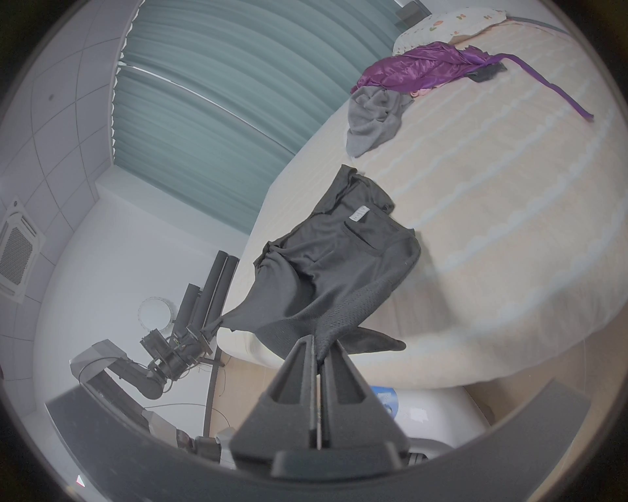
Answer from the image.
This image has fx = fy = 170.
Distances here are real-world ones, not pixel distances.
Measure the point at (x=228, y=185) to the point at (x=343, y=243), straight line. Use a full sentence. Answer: The straight-line distance between the point at (x=228, y=185) and the point at (x=343, y=243) is 7.1 feet.
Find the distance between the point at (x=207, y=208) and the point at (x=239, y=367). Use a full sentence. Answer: The point at (x=239, y=367) lies at a distance from the point at (x=207, y=208) of about 7.4 feet.
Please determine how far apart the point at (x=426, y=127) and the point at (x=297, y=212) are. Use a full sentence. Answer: A straight line from the point at (x=426, y=127) to the point at (x=297, y=212) would be 1.5 feet long.
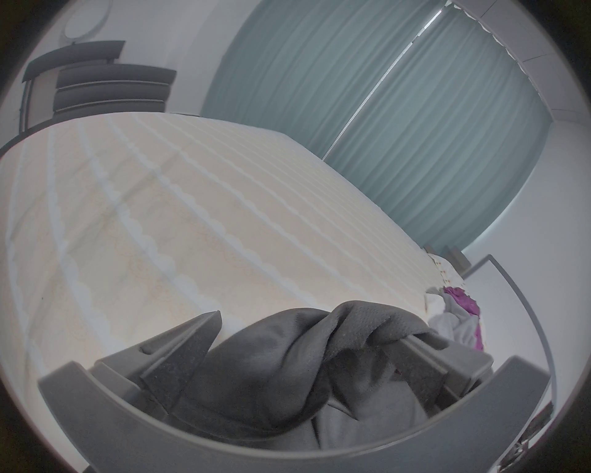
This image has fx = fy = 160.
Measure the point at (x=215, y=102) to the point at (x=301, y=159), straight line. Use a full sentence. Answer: The straight-line distance between the point at (x=215, y=102) and the point at (x=301, y=159) is 5.3 feet.
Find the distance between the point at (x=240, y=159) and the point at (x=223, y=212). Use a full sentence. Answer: The point at (x=223, y=212) lies at a distance from the point at (x=240, y=159) of about 0.7 feet.
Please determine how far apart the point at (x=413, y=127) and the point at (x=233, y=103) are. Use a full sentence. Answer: A straight line from the point at (x=413, y=127) to the point at (x=233, y=103) would be 5.7 feet long.
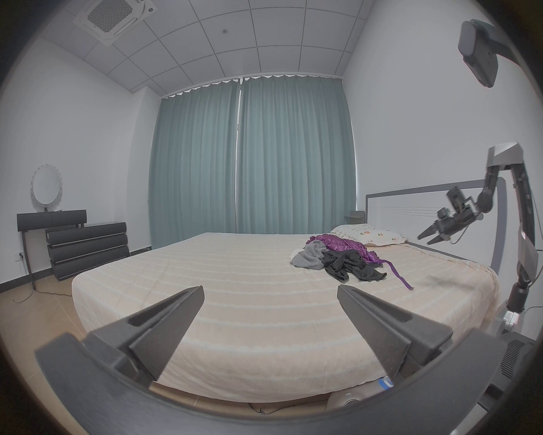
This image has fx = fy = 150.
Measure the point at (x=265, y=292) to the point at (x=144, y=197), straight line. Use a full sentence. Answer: The straight-line distance between the point at (x=265, y=292) and the point at (x=144, y=197) is 8.7 feet.
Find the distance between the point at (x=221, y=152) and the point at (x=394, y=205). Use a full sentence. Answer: The point at (x=394, y=205) lies at a distance from the point at (x=221, y=152) of about 7.2 feet.
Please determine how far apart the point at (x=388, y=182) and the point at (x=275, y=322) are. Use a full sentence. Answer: A straight line from the point at (x=388, y=182) to the point at (x=275, y=322) would be 5.1 feet long.
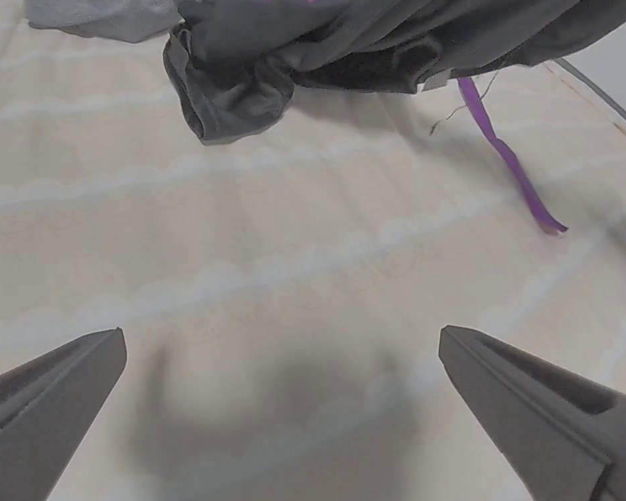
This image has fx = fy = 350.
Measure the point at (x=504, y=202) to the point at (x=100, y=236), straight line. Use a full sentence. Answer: The straight-line distance between the point at (x=504, y=202) and the point at (x=100, y=236) is 1.0 feet.
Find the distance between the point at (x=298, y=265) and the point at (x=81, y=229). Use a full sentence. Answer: The point at (x=81, y=229) lies at a distance from the point at (x=298, y=265) of about 0.4 feet.
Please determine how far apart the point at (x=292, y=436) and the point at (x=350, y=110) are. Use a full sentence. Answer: A straight line from the point at (x=292, y=436) to the point at (x=350, y=110) would be 0.8 feet long.
